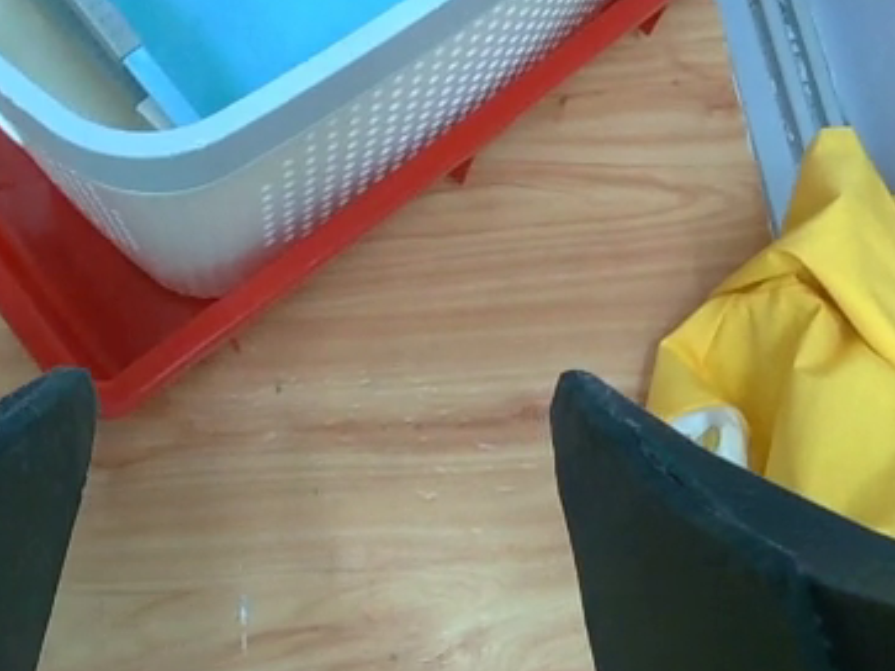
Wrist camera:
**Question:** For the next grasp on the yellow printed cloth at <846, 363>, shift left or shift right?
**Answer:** right

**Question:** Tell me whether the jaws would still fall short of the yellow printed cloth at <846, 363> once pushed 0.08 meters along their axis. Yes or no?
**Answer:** Yes.

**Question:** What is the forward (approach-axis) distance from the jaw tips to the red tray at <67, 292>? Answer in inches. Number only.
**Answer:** 8.8

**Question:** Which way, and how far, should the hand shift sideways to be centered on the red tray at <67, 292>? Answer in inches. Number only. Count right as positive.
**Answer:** -5.6

